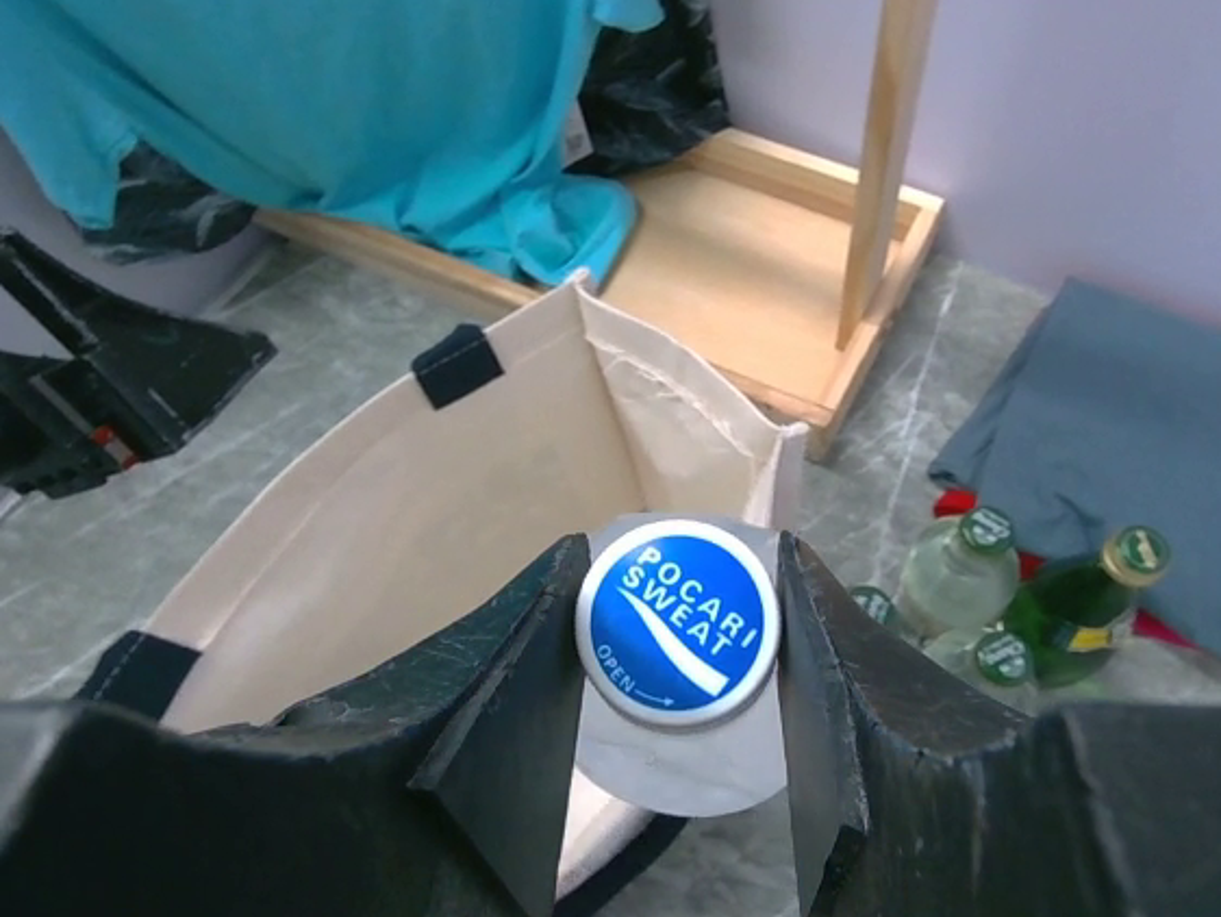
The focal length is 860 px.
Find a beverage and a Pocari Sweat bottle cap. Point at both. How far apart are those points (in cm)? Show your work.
Beverage: pixel (1074, 609), depth ≈ 45.5 cm
Pocari Sweat bottle cap: pixel (678, 620), depth ≈ 12.5 cm
Gap in the image plane ≈ 20.8 cm
Depth gap = 45.5 - 12.5 = 33.0 cm
Distance = √(gap in the image plane² + depth gap²) = √(20.8² + 33.0²) = 39.0 cm
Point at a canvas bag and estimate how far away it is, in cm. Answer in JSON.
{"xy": [418, 505], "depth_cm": 44.5}
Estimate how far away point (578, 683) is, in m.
0.129
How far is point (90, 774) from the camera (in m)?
0.036
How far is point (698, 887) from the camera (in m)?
0.516
